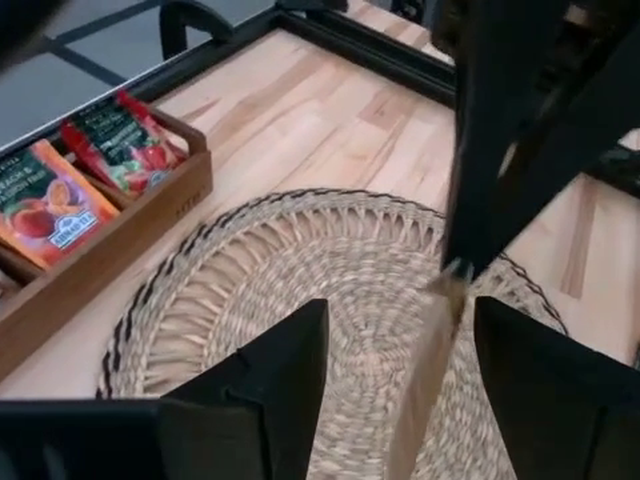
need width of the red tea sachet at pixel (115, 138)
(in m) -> about 0.075 meters
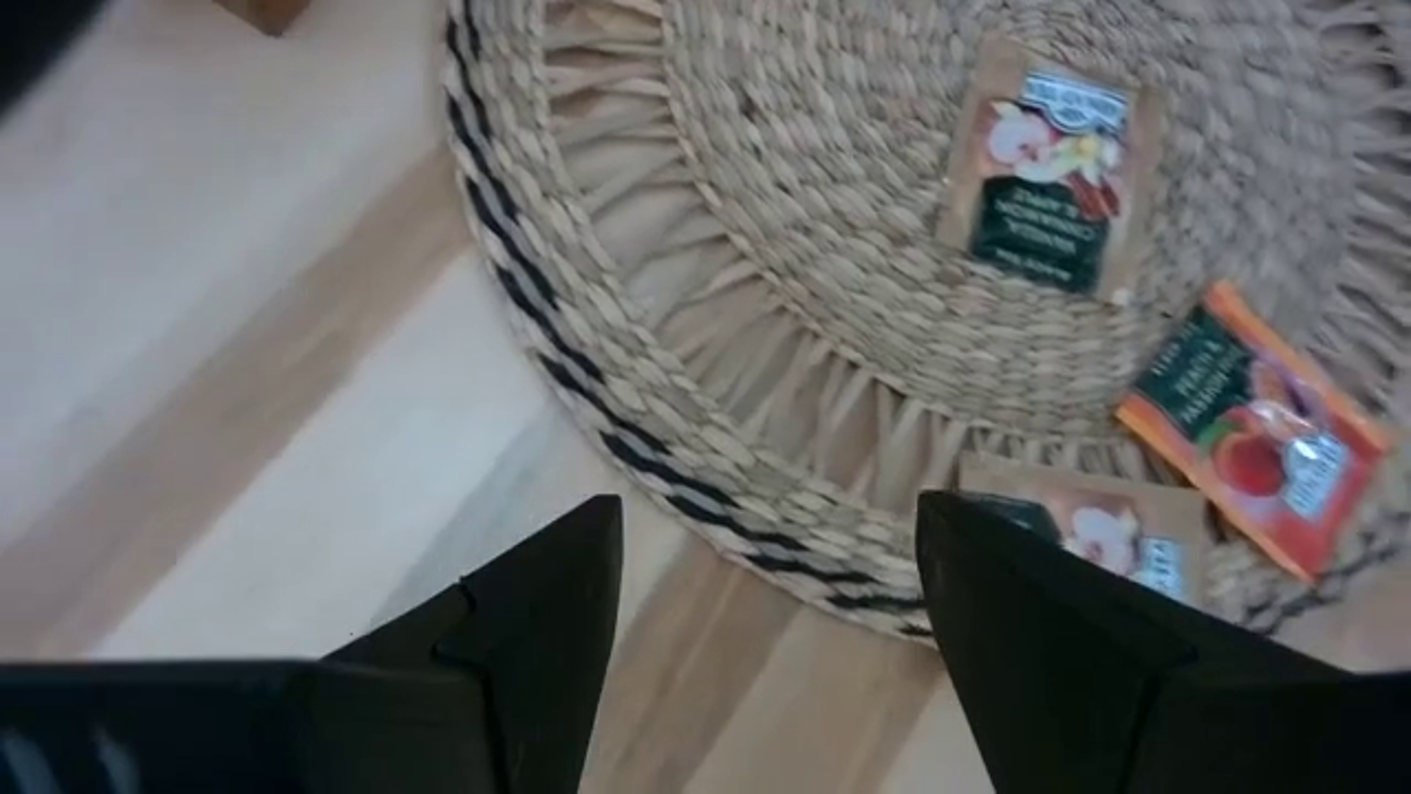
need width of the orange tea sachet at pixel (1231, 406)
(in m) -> about 0.077 meters
